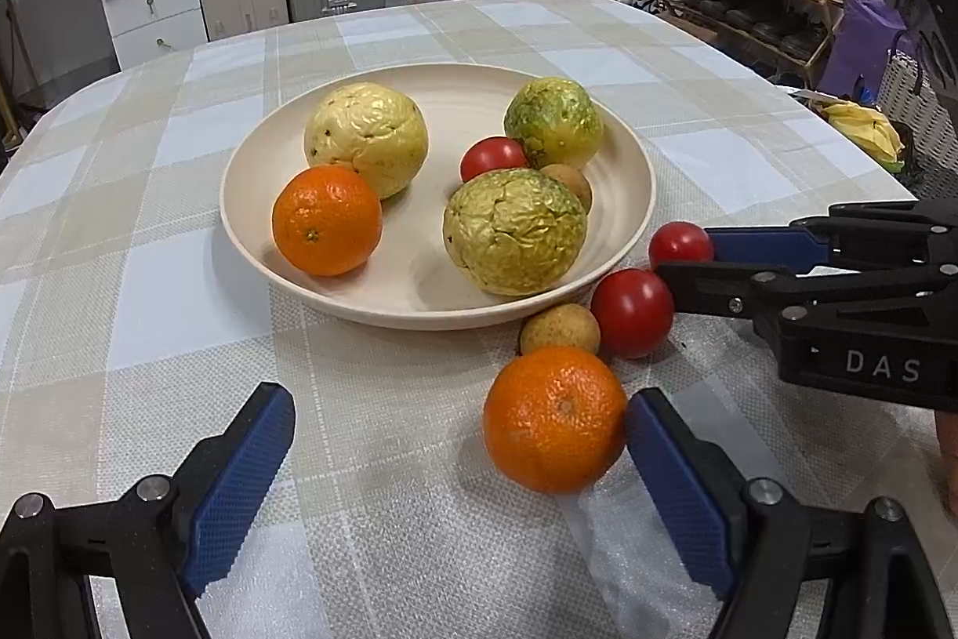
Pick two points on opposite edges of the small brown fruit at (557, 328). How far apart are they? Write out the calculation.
Physical size ≈ 2.5 cm
Opposite edges: (521, 329), (599, 328)
Size in the image = √((599 − 521)² + (329 − 328)²) = 78 px
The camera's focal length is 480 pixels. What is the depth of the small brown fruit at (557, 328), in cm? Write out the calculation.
Depth = focal length × physical size / size in the image = 480 × 2.5 / 78 = 15.4 cm
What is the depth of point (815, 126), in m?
0.308
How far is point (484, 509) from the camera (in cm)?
12.3
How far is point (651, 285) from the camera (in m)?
0.147
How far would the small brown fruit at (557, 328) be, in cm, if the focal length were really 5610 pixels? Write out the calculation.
Depth = focal length × physical size / size in the image = 5610 × 2.5 / 78 = 179.8 cm
